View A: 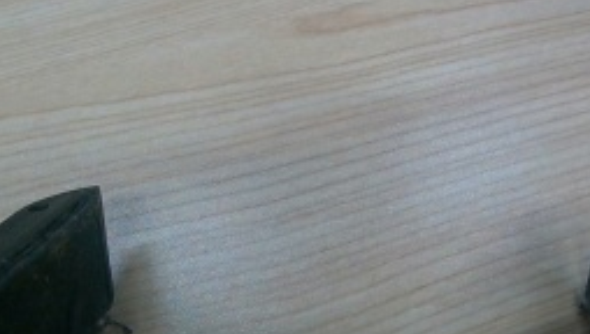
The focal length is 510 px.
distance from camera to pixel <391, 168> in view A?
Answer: 12.0 centimeters
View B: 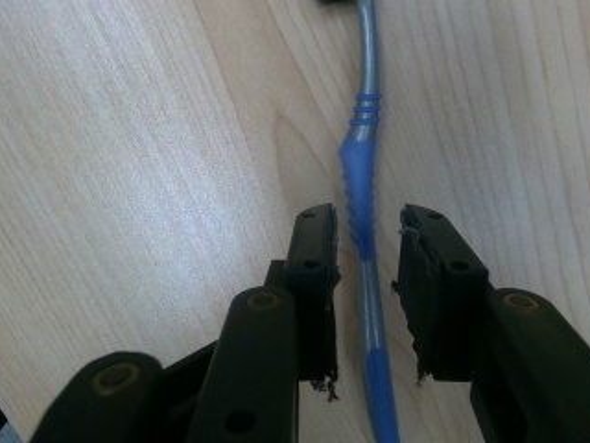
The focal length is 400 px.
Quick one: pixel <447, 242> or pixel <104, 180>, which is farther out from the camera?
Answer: Pixel <104, 180>
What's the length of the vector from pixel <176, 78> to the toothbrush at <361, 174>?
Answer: 6.3 centimeters
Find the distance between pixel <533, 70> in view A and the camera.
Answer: 13.3 centimeters
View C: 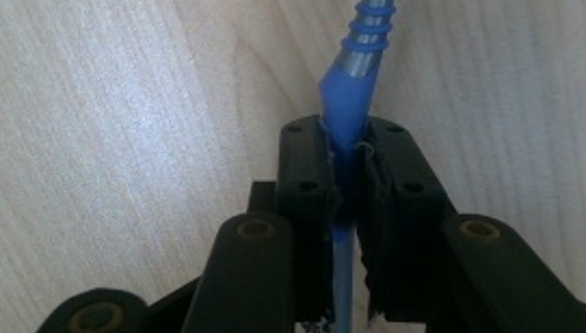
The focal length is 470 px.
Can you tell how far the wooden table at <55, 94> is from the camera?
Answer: 11.6 centimeters
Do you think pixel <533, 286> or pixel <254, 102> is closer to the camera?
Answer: Pixel <533, 286>
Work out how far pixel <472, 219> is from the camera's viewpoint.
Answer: 7.5 centimeters
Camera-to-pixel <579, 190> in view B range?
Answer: 13.1 centimeters
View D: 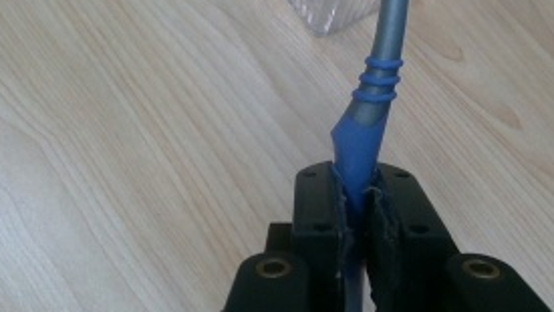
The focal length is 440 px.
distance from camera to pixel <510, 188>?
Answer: 22.5 centimeters
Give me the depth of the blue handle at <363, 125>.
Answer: 9.2 centimeters
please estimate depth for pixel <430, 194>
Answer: 22.0 centimeters
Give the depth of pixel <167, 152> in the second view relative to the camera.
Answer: 12.8 centimeters
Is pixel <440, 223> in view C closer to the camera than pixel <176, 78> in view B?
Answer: Yes
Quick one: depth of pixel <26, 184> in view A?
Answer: 11.7 centimeters
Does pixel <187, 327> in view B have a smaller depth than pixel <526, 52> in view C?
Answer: No
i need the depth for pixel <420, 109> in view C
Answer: 12.2 centimeters
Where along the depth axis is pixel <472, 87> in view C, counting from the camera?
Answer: 12.1 centimeters
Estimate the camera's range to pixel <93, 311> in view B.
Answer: 13.8 centimeters
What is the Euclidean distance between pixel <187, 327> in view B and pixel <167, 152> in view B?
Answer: 5.9 centimeters
